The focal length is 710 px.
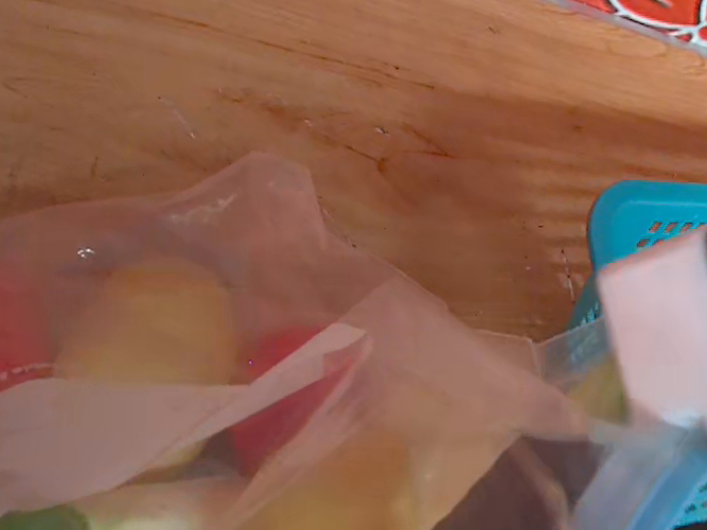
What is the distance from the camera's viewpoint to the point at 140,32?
0.42m

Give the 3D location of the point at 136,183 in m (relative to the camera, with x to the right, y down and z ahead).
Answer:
(-0.094, -0.036, 0.394)

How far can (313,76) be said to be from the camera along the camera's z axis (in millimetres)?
440

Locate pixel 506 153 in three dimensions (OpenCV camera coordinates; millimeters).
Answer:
(98, -68, 453)

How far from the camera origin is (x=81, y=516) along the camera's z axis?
9.95 inches

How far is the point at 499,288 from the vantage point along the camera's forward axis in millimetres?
417

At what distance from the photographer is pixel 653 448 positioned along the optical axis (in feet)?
0.33

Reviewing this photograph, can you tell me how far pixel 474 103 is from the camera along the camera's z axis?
1.514ft

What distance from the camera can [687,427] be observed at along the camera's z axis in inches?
3.89

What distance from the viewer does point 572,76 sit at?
1.612 feet

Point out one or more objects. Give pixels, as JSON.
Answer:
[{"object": "zip-top bag", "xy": [188, 425]}]
